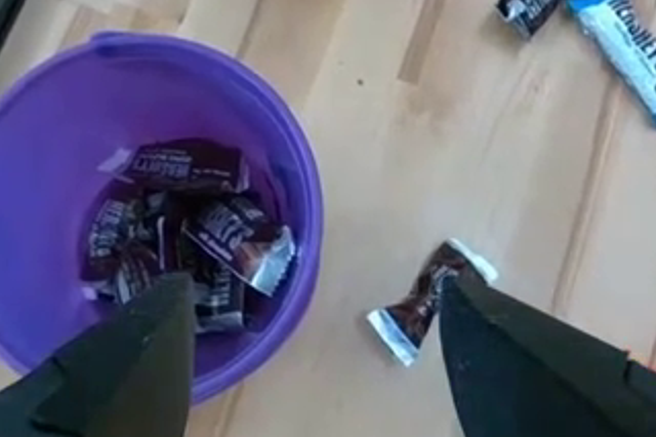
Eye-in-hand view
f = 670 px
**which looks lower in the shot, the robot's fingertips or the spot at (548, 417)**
The spot at (548, 417).

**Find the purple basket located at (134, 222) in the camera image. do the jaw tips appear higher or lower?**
Lower.

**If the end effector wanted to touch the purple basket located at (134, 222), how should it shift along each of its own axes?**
Left by 7.7 cm / down by 8.1 cm / forward by 22.5 cm.

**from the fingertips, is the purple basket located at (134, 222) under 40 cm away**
Yes.

